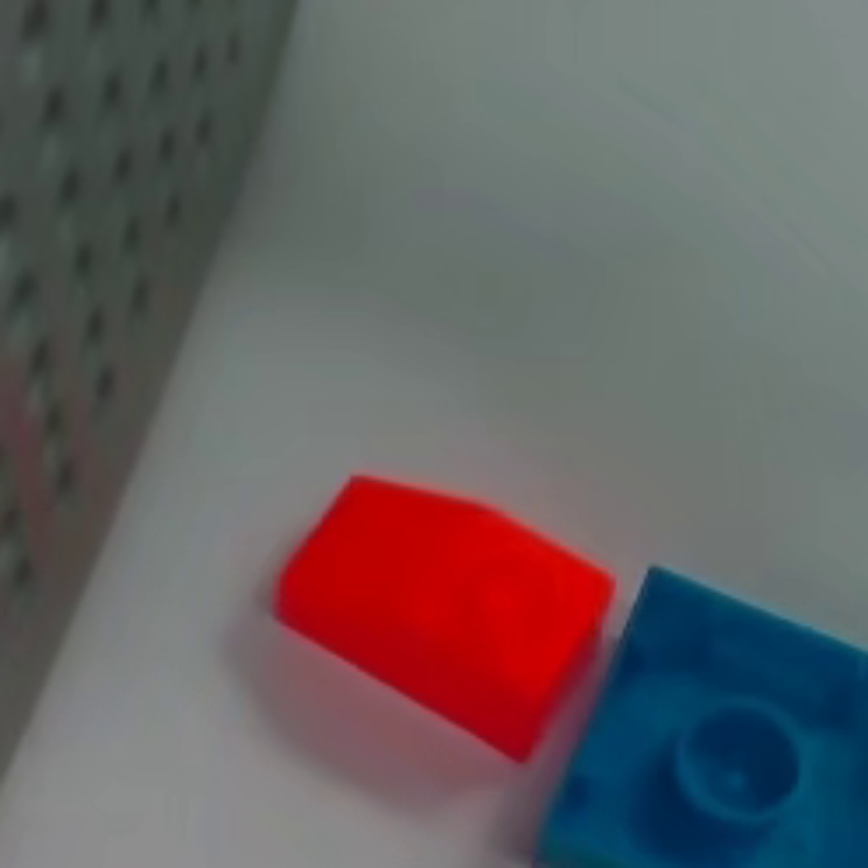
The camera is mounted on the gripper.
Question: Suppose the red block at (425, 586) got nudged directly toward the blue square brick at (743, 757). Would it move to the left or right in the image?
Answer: right

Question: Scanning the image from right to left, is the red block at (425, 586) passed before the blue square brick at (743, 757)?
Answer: no

